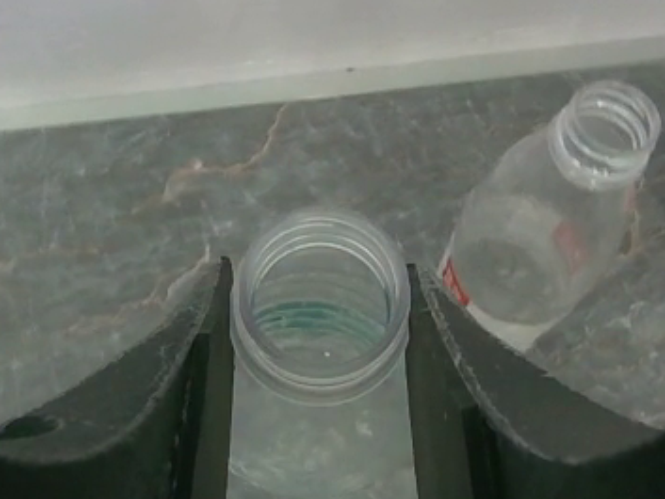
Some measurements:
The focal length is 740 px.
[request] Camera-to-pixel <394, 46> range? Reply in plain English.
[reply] 20.3 inches.
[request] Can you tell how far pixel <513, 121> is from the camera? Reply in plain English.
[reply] Approximately 19.7 inches.
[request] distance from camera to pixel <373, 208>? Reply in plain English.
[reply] Close to 18.4 inches.
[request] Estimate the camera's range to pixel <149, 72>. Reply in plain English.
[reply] I'd say 19.4 inches.
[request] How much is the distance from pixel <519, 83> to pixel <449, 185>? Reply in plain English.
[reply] I get 4.0 inches.
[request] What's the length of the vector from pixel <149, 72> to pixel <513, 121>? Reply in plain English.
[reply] I get 9.9 inches.
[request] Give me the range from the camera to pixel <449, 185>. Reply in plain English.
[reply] About 18.8 inches.
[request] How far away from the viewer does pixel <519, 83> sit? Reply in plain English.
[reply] 20.3 inches or so.
